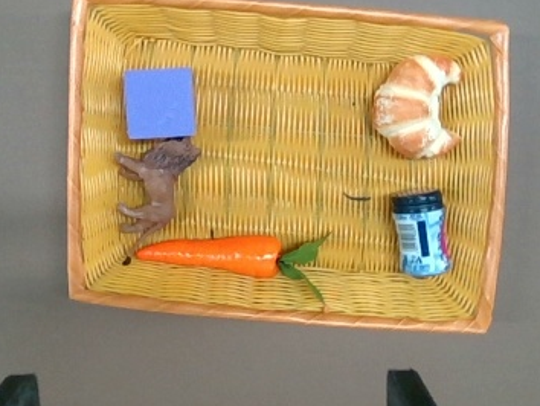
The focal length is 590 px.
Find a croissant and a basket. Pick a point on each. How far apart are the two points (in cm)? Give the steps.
Croissant: at (409, 98), depth ≈ 54.2 cm
Basket: at (293, 167), depth ≈ 59.5 cm
Offset across the image ≈ 12.1 cm
Depth offset = 59.5 - 54.2 = 5.3 cm
Straight-line distance = √(offset across the image² + depth offset²) = √(12.1² + 5.3²) = 13.2 cm
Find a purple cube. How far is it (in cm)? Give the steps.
Location: (157, 95)
Edges: (157, 69), (161, 138)
Apparent size = √((161 - 157)² + (138 - 69)²) = 69 px
Actual size ≈ 6.0 cm
Depth = focal length · actual size / apparent size = 590 · 6.0 / 69 = 51.3 cm
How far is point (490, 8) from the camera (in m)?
0.590
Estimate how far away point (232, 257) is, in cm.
57.0
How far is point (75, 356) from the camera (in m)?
0.603
